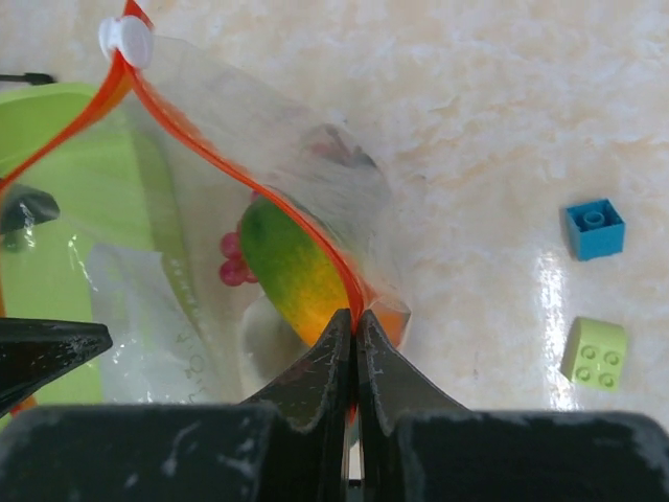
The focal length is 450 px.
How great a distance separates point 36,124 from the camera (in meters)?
0.425

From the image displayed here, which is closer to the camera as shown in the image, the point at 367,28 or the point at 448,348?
the point at 448,348

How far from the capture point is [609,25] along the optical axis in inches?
13.30

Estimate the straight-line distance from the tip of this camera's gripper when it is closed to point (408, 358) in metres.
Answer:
0.235

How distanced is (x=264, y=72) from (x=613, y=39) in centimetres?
29.0

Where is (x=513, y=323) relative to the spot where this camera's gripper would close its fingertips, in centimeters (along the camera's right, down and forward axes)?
(13.5, 3.6, 19.8)

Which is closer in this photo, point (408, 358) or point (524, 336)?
point (524, 336)

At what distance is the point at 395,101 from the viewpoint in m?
0.380

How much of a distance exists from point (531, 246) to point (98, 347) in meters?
0.300

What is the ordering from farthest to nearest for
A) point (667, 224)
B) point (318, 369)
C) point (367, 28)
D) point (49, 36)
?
point (49, 36) > point (367, 28) > point (667, 224) > point (318, 369)

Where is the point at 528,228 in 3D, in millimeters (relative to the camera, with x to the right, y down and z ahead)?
(154, -18, 347)

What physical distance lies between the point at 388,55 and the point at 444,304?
0.216m

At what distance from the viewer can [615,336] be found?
12.35 inches

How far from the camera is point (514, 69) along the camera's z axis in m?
0.355

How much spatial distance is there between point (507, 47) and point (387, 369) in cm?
35.1

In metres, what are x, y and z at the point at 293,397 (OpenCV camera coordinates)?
(-0.007, 0.026, 0.079)

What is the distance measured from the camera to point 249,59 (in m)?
0.418

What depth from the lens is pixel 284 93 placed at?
40.6 cm

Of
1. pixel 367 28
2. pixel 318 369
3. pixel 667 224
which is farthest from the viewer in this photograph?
pixel 367 28

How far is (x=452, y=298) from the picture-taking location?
36.0cm

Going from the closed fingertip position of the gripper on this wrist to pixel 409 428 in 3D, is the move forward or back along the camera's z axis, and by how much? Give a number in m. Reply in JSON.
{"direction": "back", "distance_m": 0.115}

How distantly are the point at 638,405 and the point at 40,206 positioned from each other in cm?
40.8

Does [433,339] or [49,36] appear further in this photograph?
[49,36]

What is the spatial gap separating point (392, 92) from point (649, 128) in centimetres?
20.3

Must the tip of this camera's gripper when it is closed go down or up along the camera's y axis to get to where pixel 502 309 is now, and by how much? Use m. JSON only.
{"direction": "down", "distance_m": 0.025}

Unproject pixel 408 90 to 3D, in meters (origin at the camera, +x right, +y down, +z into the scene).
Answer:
(0.062, -0.135, 0.378)

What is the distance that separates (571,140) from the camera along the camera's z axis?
1.121 feet
